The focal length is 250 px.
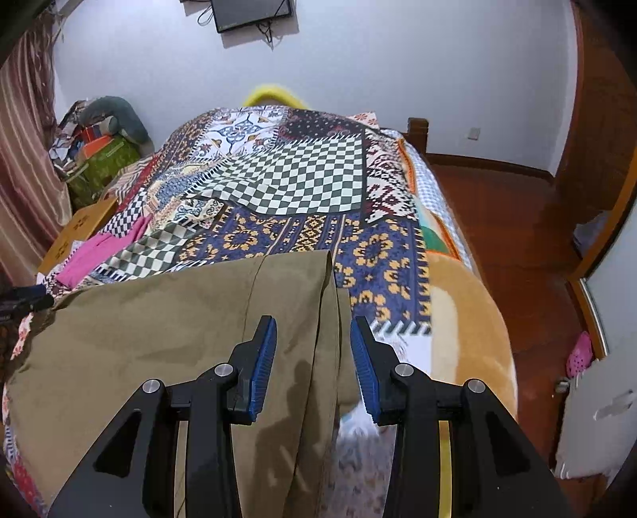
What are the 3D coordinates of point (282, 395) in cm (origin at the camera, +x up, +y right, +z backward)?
(-8.8, -2.0, -14.8)

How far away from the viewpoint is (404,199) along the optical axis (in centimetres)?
27.5

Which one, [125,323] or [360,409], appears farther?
[125,323]

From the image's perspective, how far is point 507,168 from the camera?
1.268 meters

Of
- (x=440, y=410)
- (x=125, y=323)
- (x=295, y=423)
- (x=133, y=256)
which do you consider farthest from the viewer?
(x=133, y=256)

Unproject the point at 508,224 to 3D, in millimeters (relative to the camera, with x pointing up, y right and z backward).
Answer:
(214, 1068, -1008)

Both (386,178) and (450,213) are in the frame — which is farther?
(450,213)

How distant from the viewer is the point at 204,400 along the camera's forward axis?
6.1 centimetres

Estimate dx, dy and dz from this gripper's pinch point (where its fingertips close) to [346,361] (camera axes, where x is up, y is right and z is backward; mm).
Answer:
(-33, 24, -37)

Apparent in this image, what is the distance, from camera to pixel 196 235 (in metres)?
0.296

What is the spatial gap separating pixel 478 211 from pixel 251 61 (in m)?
1.475

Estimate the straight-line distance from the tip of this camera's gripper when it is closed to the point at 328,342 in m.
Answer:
0.049

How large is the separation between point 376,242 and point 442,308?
94 mm

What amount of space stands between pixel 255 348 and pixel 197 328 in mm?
123

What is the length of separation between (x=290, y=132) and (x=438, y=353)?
48.2cm

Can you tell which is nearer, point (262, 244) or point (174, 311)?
point (174, 311)

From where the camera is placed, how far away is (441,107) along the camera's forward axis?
1.076m

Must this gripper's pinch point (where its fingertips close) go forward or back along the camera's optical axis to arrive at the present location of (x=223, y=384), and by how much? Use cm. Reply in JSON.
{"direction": "back", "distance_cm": 6.0}

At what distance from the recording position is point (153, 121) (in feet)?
3.870

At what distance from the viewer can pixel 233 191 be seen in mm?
339

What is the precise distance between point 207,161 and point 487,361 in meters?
0.582

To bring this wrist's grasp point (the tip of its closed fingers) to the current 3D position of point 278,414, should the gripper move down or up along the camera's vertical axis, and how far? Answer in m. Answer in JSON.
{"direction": "down", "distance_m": 0.062}

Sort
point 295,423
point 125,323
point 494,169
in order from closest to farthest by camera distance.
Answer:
point 295,423
point 125,323
point 494,169

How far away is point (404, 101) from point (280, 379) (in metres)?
1.476

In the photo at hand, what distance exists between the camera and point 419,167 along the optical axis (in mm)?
519

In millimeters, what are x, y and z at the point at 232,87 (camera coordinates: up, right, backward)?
(997, -443, -1074)

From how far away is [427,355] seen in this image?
162 millimetres
